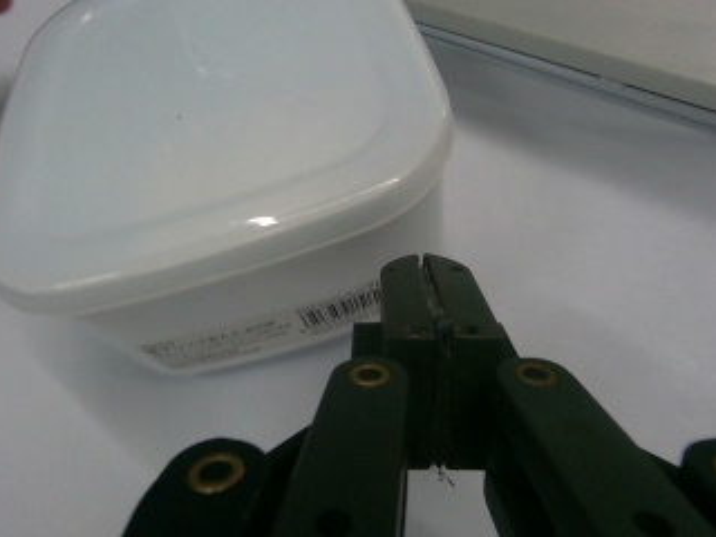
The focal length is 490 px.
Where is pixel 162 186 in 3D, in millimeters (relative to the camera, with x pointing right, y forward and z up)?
(-43, 109, 18)

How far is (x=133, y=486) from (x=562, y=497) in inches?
5.21

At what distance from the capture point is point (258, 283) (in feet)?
0.368

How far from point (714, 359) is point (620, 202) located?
0.057 m

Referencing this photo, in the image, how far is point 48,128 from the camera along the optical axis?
0.421ft

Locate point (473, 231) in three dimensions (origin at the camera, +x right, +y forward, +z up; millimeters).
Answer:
(40, 165, 13)

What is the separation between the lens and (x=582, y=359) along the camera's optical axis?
0.447 feet

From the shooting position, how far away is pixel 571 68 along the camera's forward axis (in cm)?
18.7

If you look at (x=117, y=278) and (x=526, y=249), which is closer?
(x=117, y=278)

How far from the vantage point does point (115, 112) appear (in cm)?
12.7

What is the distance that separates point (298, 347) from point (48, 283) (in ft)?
0.218

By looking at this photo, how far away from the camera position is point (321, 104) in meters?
0.113

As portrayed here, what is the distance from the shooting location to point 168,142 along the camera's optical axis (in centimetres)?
11.7

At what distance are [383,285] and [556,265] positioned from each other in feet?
0.276

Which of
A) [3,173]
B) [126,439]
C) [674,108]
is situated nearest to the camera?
[3,173]

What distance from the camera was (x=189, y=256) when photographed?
0.098 m

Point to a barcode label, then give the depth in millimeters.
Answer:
[343,312], 116 millimeters
